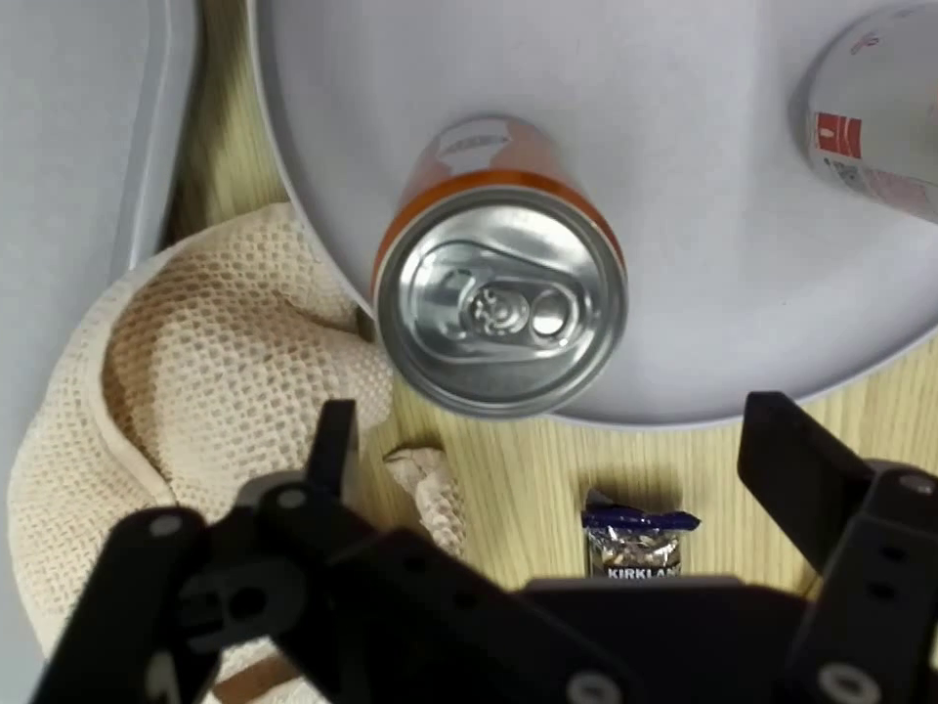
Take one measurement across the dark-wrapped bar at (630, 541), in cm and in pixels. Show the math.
Physical span: about 4.0 cm
Opposite edges: (582, 528), (680, 555)
Apparent span = sqrt((680 - 582)^2 + (555 - 528)^2) = 102 px
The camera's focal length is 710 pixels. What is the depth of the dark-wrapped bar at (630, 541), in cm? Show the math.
Distance from the camera = focal length * physical span / apparent span = 710 * 4.0 / 102 = 27.8 cm
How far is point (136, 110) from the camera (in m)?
0.24
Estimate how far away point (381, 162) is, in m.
0.24
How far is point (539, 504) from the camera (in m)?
0.30
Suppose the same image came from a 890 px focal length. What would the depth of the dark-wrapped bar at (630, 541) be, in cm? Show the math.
Distance from the camera = focal length * physical span / apparent span = 890 * 4.0 / 102 = 34.9 cm
